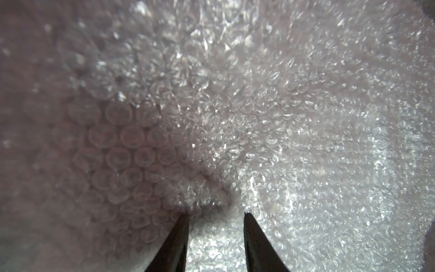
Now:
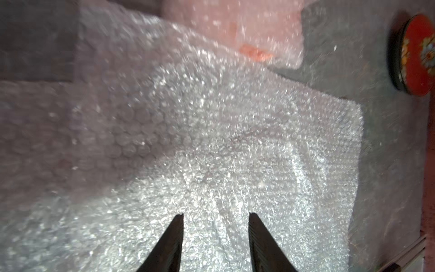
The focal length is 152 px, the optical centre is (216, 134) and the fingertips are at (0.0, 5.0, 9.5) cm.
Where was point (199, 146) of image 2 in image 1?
[238, 98]
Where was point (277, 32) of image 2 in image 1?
out of view
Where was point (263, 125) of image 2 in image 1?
[340, 71]
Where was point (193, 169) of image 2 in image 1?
[224, 138]
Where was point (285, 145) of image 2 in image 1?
[368, 110]
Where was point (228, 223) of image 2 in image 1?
[273, 223]
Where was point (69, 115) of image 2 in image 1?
out of view
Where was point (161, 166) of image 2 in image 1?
[173, 129]
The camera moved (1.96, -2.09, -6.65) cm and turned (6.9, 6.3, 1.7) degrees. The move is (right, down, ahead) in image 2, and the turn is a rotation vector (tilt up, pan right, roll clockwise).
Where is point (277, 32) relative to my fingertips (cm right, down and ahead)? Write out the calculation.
Same point in image 1: out of view, so can't triangulate
Estimated depth: about 14.8 cm
Right of the camera: about 6.0 cm
Down from the camera: about -9.3 cm
From the fingertips = (right, down, depth) - fingertips = (6.0, -9.3, 14.8) - (0.0, 5.0, 9.5) = (6.0, -14.3, 5.3) cm
If I closed now, would that point be between the fingertips? no
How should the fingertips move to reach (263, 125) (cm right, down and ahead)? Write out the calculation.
Same point in image 1: (340, 71)
Lens distortion: small
With the camera's turn undone = (340, 71) rotated by (-6.9, -6.3, -1.7) degrees = (309, 92)
Parallax in x = 309 - 263 = 46 px
Pixels from centre = 309 - 216 = 93 px
Depth = (focal length * move right - pixels from centre * move ahead) / parallax = (152 * 1.96 - 93 * (-6.65)) / 46 = (297.92 - (-618.45)) / 46 = 916.37 / 46 = 19.9 cm
Right of the camera = (x - centre x) * depth / focal length = (263 - 216) * 19.9 / 152 = 6.2 cm
Down from the camera = (y - centre y) * depth / focal length = (125 - 134) * 19.9 / 152 = -1.2 cm
From the fingertips = (right, down, depth) - fingertips = (6.2, -1.2, 19.9) - (0.0, 5.0, 9.5) = (6.2, -6.2, 10.4) cm
If I closed now, would that point be between the fingertips? no
